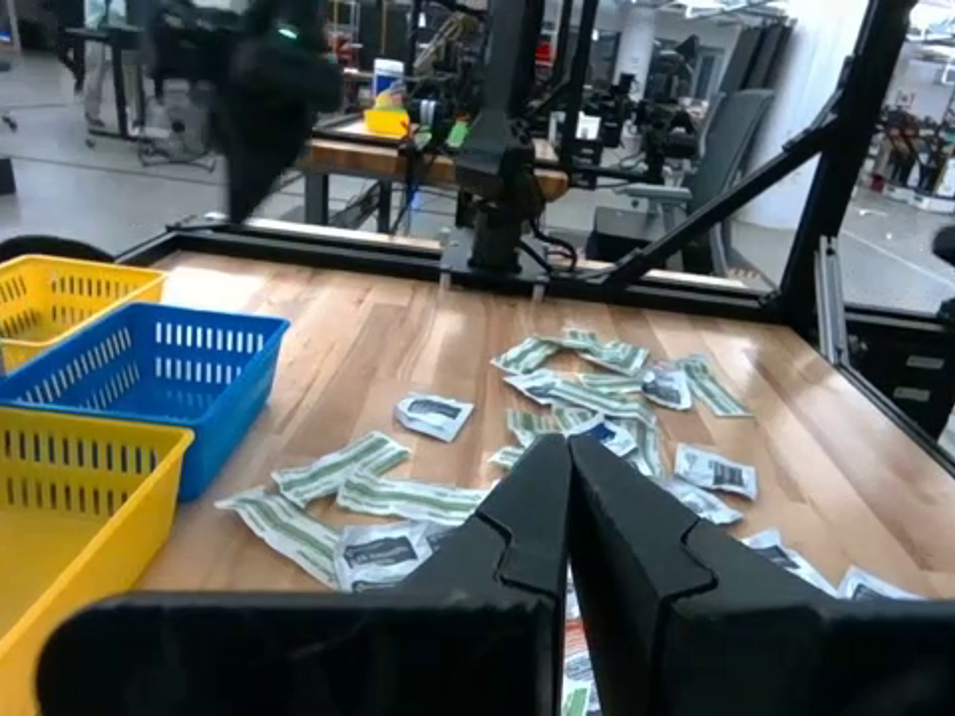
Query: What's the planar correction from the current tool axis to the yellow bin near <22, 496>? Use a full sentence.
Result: Lining the jaws up with the yellow bin near <22, 496> requires a translation of 10.0 in to the left and 4.6 in down.
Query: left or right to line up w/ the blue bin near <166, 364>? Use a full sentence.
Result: The blue bin near <166, 364> lies to the gripper's left.
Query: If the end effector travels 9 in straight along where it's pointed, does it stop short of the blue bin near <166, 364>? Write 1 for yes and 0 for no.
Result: 1
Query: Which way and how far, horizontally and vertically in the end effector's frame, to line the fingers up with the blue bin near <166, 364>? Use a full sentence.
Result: In the gripper's frame, pointing the fingers straight at the blue bin near <166, 364> calls for a shift of 10.0 in to the left and 3.9 in down.
